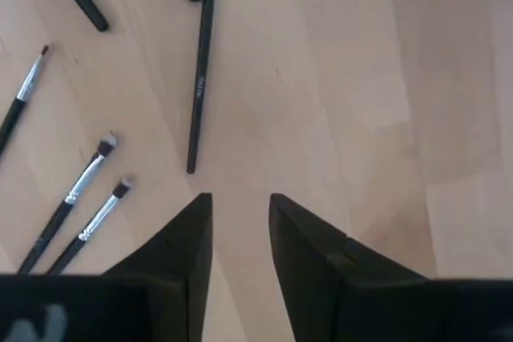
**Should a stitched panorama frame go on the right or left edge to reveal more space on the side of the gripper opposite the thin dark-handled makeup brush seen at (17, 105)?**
right

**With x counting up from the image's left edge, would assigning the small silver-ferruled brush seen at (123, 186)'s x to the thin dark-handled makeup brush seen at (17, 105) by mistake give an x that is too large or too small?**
too large

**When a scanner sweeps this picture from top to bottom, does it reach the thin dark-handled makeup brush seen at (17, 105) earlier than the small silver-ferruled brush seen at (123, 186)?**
yes

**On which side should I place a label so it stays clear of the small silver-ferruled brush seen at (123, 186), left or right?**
right

